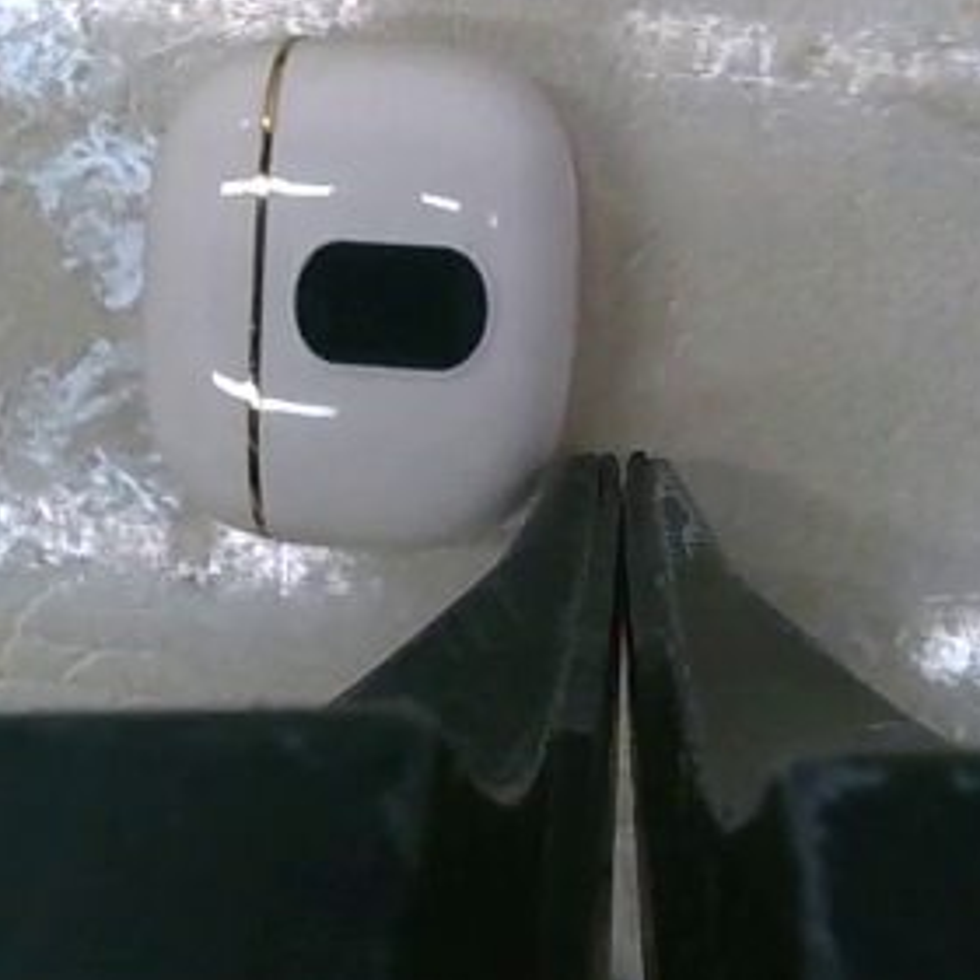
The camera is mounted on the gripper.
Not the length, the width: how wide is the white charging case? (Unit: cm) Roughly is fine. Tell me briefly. 4 cm
